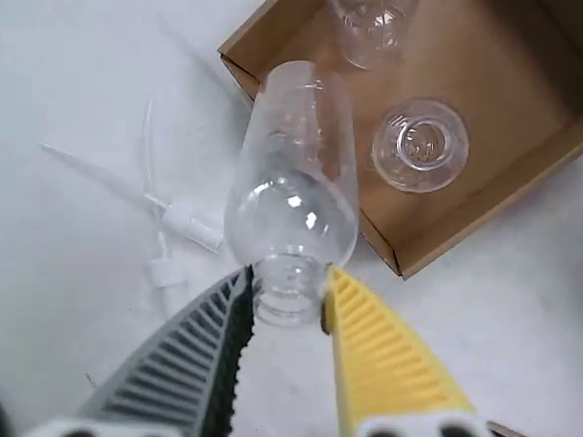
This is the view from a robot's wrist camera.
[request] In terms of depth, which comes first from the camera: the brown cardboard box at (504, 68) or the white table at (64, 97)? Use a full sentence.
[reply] The brown cardboard box at (504, 68) and the white table at (64, 97) differ in depth, and the closer of them is the brown cardboard box.
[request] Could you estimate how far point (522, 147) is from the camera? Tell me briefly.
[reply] The range from the camera to point (522, 147) is 25.5 cm.
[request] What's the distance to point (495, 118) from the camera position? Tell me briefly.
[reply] The photo places point (495, 118) at a depth of 25.6 cm.
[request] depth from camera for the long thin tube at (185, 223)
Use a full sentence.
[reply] Looking through the camera, the long thin tube at (185, 223) is about 29.6 cm away.
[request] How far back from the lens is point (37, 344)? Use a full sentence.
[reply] In this image, the depth of point (37, 344) is roughly 32.3 cm.
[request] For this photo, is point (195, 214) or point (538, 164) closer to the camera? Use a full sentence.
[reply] Of the two, point (195, 214) and point (538, 164), the one nearest the camera is point (538, 164).
